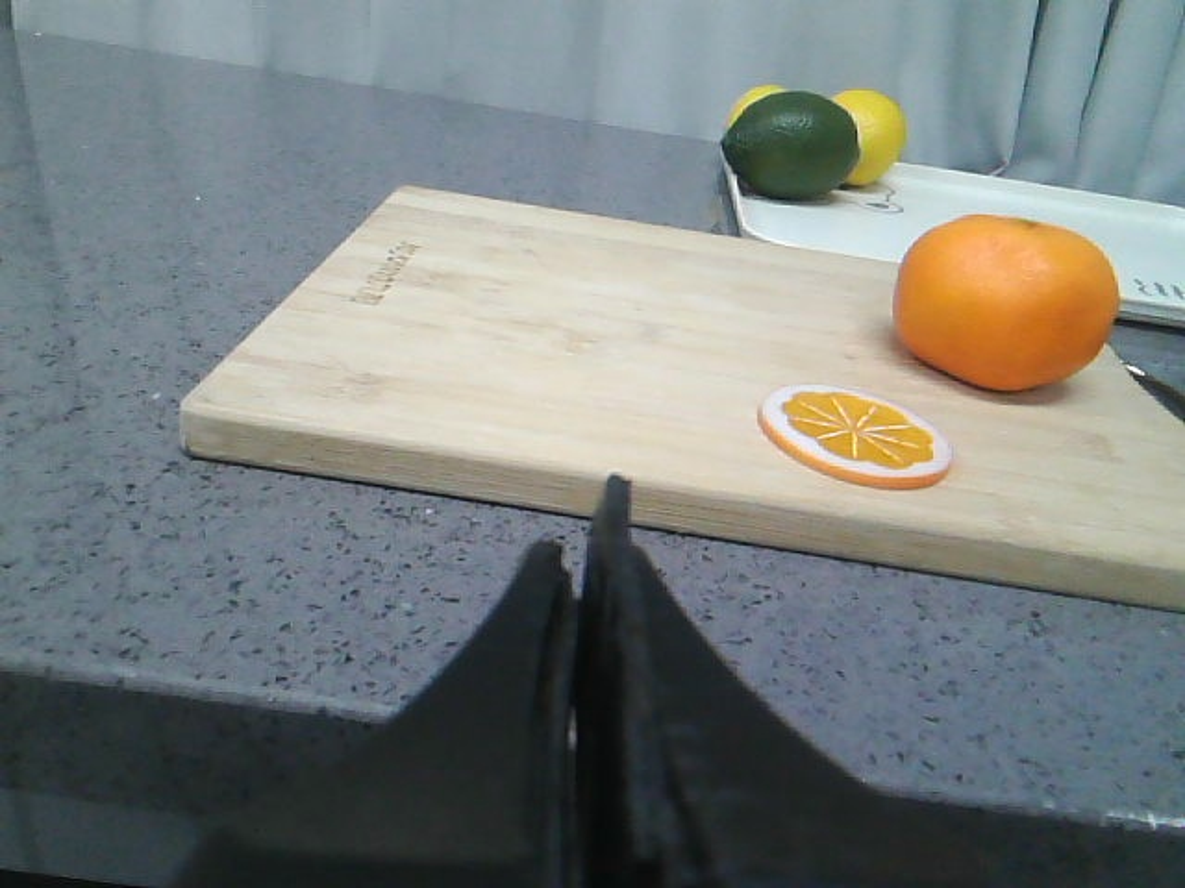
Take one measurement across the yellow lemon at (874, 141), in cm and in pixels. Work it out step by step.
True size ≈ 5.9 cm
Edge pixels: (865, 90), (881, 176)
Size in pixels = √((881 − 865)² + (176 − 90)²) = 87 px
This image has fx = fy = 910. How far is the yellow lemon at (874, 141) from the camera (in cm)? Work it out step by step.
Distance = focal length × true size ÷ size in pixels = 910 × 5.9 ÷ 87 = 61.7 cm
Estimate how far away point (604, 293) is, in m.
0.364
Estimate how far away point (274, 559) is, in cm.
22.1
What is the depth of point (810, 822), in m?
0.062
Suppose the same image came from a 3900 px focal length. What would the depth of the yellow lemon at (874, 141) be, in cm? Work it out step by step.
Distance = focal length × true size ÷ size in pixels = 3900 × 5.9 ÷ 87 = 264.5 cm
